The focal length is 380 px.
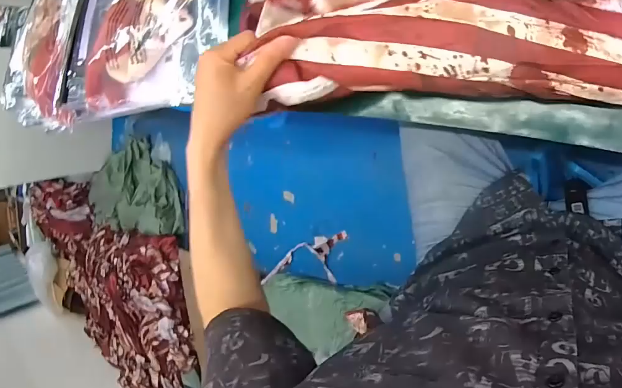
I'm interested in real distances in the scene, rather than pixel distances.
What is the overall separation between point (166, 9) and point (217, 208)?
0.35m

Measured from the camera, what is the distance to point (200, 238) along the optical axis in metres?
0.40

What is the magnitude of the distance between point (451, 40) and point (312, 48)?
130mm

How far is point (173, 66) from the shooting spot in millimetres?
584

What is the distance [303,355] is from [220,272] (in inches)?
4.84

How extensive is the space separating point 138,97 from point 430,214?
559 millimetres

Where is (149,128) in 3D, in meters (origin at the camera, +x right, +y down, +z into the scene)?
(-0.917, -0.343, 1.959)

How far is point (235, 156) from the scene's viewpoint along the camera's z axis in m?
1.61

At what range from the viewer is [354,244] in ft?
4.29

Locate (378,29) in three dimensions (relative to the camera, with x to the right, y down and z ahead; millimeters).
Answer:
(50, -139, 300)

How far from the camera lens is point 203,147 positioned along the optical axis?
0.36 m

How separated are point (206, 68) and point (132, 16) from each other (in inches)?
13.61

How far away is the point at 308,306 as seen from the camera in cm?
125.6

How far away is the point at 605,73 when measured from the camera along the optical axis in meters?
0.22

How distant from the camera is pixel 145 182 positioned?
6.306 feet

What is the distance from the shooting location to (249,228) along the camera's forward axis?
1638mm

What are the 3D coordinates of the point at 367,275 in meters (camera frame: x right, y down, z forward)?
(0.191, 0.281, 1.298)

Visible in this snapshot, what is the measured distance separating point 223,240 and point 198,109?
0.13 metres
